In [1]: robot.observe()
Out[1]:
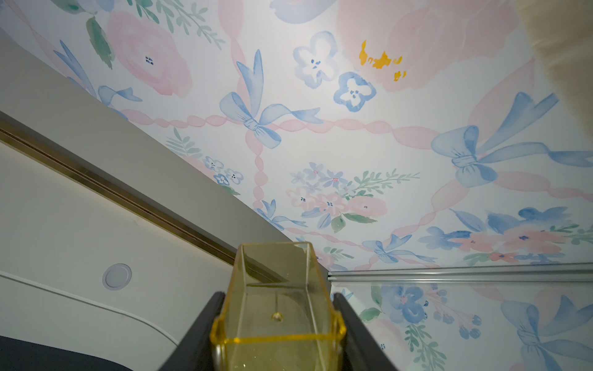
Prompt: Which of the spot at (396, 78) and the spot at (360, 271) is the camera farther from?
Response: spot at (360, 271)

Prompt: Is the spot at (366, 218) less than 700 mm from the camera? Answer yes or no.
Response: yes

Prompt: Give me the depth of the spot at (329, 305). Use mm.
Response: 76

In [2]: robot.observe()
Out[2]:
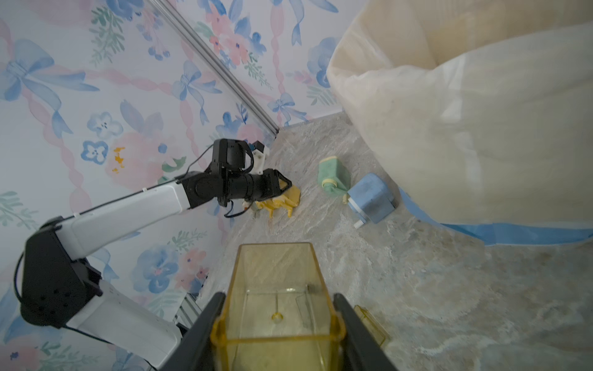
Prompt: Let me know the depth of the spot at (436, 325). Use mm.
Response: 308

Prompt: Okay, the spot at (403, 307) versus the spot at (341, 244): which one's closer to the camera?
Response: spot at (403, 307)

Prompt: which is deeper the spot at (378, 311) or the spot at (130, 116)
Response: spot at (130, 116)

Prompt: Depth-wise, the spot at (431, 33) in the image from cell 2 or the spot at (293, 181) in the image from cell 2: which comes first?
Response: spot at (431, 33) in the image from cell 2

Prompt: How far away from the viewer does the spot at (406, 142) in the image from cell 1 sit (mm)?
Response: 368

